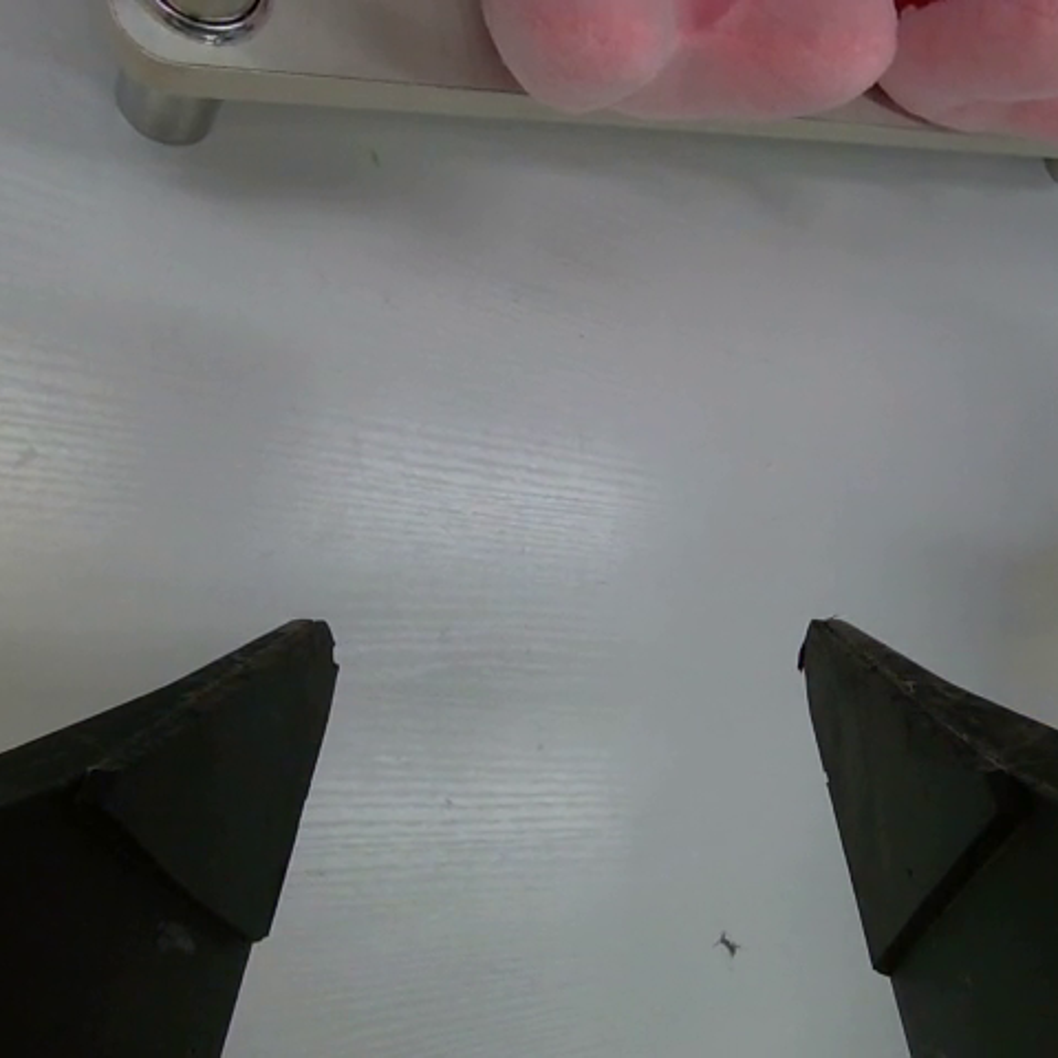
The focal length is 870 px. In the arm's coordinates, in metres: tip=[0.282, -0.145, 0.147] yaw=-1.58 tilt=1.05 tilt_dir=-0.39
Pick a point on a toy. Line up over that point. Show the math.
Toy: at (768, 60)
Spot straight below the gripper: (340, 613)
Offset right in the image ≈ 0.060 m
Offset up in the image ≈ 0.129 m
Image right, in the arm's axes = (cos(yaw), sin(yaw)) = (cos(-1.58), sin(-1.58)) = (-0.009, -1.000)
Image up, in the arm's axes = (-sin(yaw), cos(yaw)) = (1.000, -0.009)
Move = offset right × image right + offset up × image up = 0.060 × (-0.009, -1.000) + 0.129 × (1.000, -0.009) = (0.128, -0.061) m
Target = tip + move = (0.282, -0.145) + (0.128, -0.061) = (0.410, -0.206) m
Length of the move = √(0.128² + (-0.061)²) = 0.142 m
Lined up before moving (within 0.02 m)? 0.142 ≥ 0.02, so no
